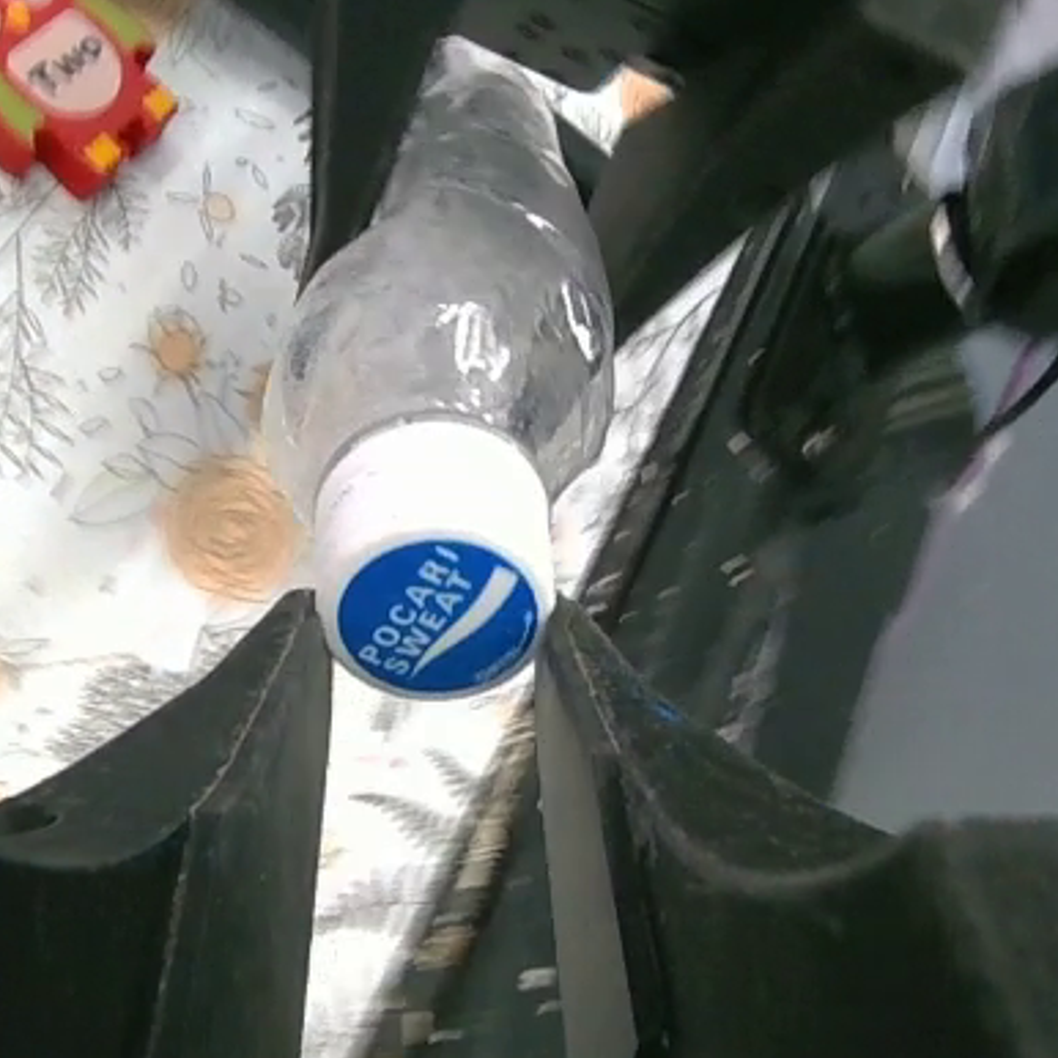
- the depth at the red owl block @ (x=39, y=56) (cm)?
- 28 cm
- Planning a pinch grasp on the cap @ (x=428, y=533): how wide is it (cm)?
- 3 cm
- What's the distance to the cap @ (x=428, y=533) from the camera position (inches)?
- 5 in
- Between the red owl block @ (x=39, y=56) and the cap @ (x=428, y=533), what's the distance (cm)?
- 22 cm
